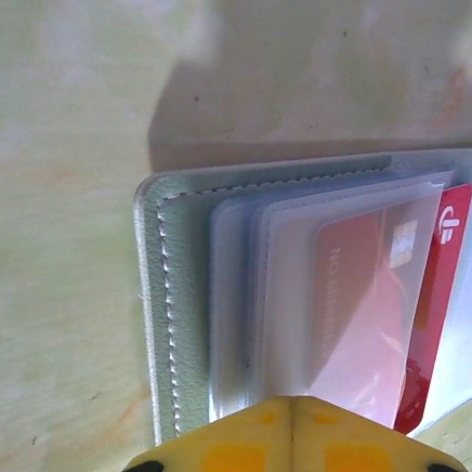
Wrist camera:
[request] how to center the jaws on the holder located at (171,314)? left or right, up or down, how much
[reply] left by 2.2cm, up by 2.7cm
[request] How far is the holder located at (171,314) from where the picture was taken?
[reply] 7.6cm
